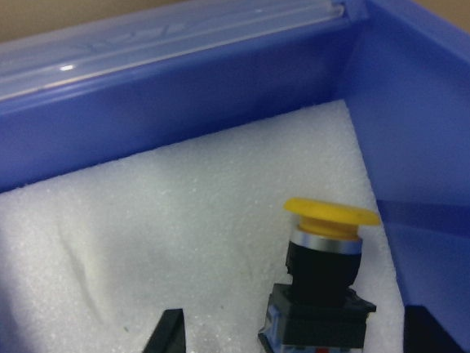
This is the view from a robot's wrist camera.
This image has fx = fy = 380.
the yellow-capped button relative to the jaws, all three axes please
Right by 1.3 cm, then up by 4.7 cm, then back by 1.9 cm.

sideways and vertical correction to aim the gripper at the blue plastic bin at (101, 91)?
Left by 6.6 cm, then up by 9.1 cm.

